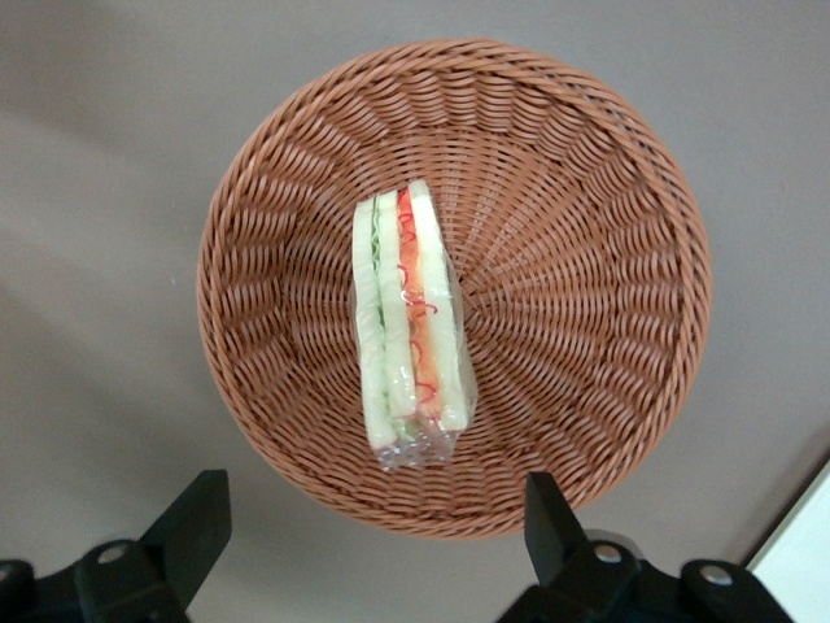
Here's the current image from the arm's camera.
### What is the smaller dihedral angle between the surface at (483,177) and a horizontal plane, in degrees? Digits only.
2

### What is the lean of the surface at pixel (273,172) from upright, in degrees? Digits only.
32

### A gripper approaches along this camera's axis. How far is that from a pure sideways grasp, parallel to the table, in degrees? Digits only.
76

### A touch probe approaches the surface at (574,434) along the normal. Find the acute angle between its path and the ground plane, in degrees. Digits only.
29

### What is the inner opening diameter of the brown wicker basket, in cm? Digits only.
27.2

